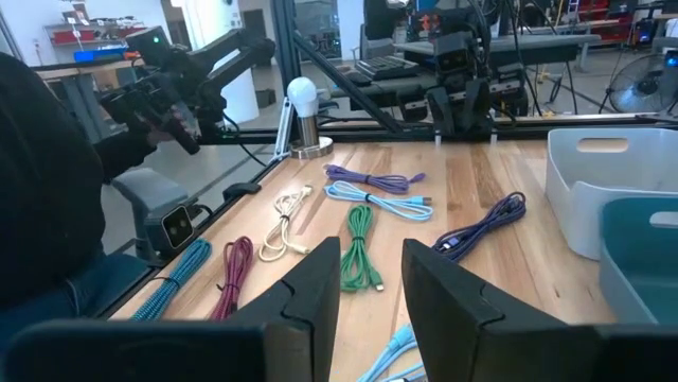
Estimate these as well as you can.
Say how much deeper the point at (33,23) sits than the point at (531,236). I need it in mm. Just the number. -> 3227
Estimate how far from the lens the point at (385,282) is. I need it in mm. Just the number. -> 339
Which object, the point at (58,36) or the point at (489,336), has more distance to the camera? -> point at (58,36)
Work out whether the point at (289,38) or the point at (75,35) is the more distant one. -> point at (75,35)
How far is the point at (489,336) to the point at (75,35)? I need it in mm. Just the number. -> 5176
